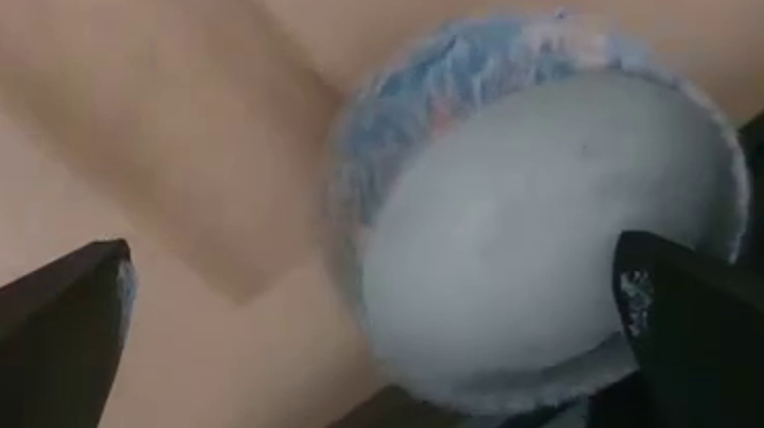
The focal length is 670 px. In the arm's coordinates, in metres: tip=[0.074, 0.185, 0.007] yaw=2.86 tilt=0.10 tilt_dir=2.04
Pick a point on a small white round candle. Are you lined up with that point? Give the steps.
Small white round candle: at (541, 216)
Spot straight below the gripper: (382, 256)
Offset right in the image ≈ 0.022 m
Offset up in the image ≈ 0.011 m
Image right, in the arm's axes = (cos(yaw), sin(yaw)) = (cos(2.86), sin(2.86)) = (-0.961, 0.278)
Image up, in the arm's axes = (-sin(yaw), cos(yaw)) = (-0.278, -0.961)
Move = offset right × image right + offset up × image up = 0.022 × (-0.961, 0.278) + 0.011 × (-0.278, -0.961) = (-0.024, -0.004) m
Target = tip + move = (0.074, 0.185) + (-0.024, -0.004) = (0.050, 0.181) m
Length of the move = √((-0.024)² + (-0.004)²) = 0.024 m
Lined up (within 0.02 m)? 0.024 ≥ 0.02, so no
